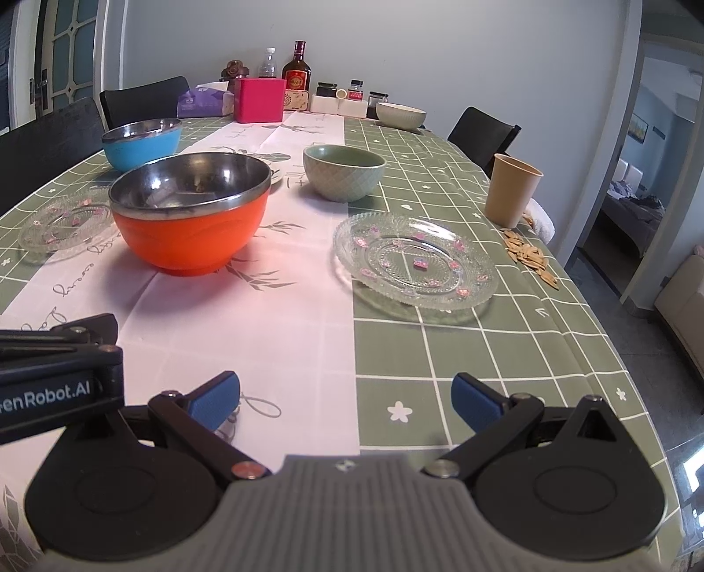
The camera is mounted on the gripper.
Checking: how far is the spot at x=139, y=62 from my camera right now, in cm? 85.0
Checking: how far is the spot at x=389, y=527 from my camera right now, in cm? 4.1
Checking: how far is the spot at x=325, y=45 from my camera right now, in cm? 88.0
